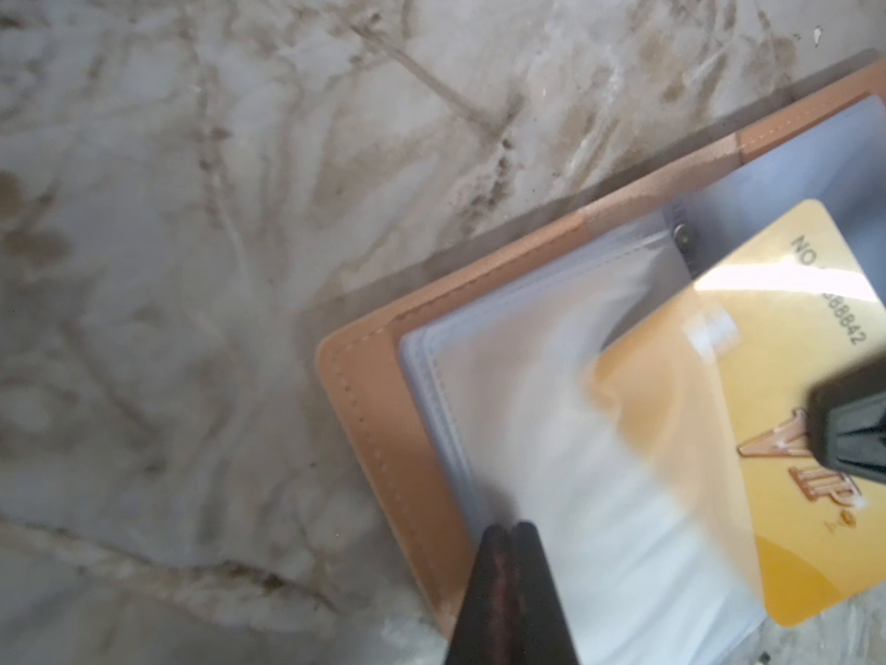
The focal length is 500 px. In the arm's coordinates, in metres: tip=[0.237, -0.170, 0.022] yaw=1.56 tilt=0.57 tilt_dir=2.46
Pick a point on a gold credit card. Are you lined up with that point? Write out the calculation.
Gold credit card: pixel (770, 344)
Where the gripper would land: (490, 522)
Error right in the image ~ 0.049 m
Error up in the image ~ 0.036 m
Image right, in the arm's axes = (cos(yaw), sin(yaw)) = (cos(1.56), sin(1.56)) = (0.011, 1.000)
Image up, in the arm's axes = (-sin(yaw), cos(yaw)) = (-1.000, 0.011)
Move = error right * image right + error up * image up = 0.049 * (0.011, 1.000) + 0.036 * (-1.000, 0.011) = (-0.035, 0.049) m
New position = tip + move = (0.237, -0.170) + (-0.035, 0.049) = (0.202, -0.121) m
Length of the move = sqrt((-0.035)**2 + 0.049**2) = 0.060 m
Lined up (within 0.02 m)? 0.060 >= 0.02, so no
